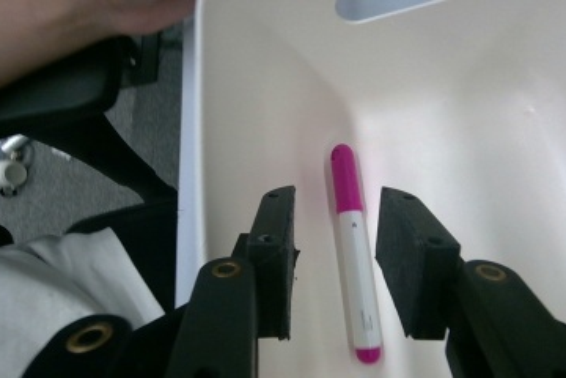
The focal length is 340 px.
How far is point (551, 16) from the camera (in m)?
0.168
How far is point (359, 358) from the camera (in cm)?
19.5
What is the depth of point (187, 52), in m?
0.300
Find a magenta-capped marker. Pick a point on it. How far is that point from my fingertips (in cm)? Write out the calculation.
Where the fingertips would meet: pixel (330, 215), depth ~ 11.2 cm
Magenta-capped marker: pixel (343, 169), depth ~ 21.7 cm
Forward = object depth - fingertip depth = 21.7 - 11.2 = 10.5 cm
Right of the fingertips ~ 1.7 cm
Down from the fingertips ~ -2.2 cm
Straight-line distance = sqrt(forward**2 + right**2 + down**2) = sqrt(10.5**2 + 1.7**2 + (-2.2)**2) = 10.9 cm
